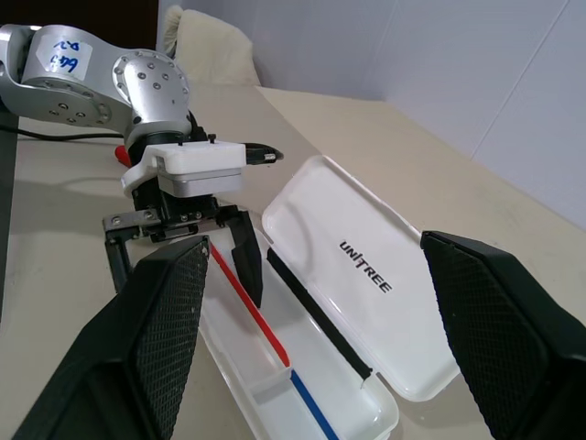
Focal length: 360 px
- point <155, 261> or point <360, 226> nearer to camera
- Point <155, 261> is the nearer one.
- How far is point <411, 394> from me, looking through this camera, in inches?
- Looks like 9.8 inches.
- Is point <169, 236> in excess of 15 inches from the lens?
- Nope
